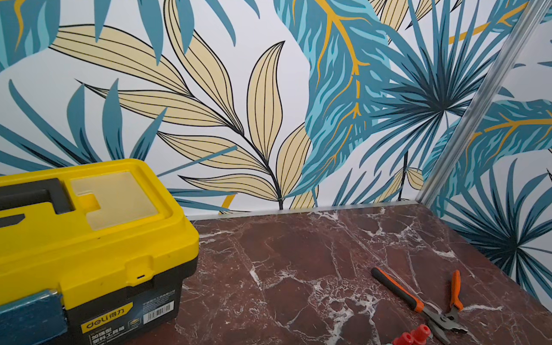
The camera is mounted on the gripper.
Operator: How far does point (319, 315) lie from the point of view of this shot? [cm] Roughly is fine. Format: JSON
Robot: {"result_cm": 48}
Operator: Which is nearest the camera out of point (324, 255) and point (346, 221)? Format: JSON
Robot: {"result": "point (324, 255)"}
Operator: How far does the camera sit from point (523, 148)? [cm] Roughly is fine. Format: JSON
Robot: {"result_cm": 76}
